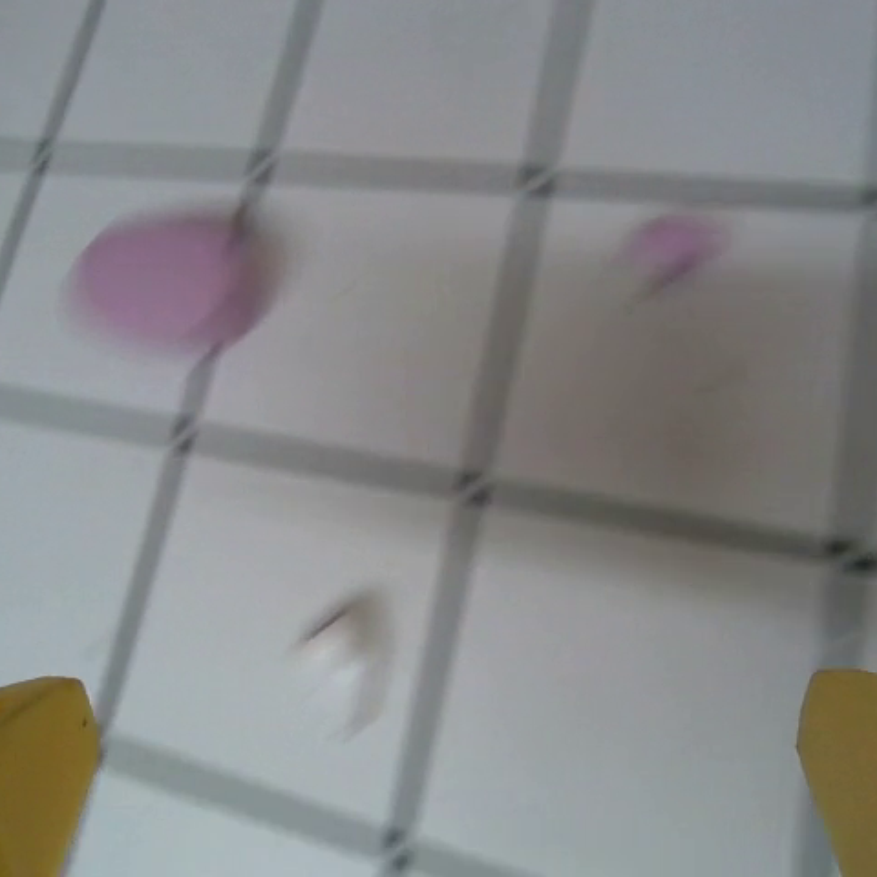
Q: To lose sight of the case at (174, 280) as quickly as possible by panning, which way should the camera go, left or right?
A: right
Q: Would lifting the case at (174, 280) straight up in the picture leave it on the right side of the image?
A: no
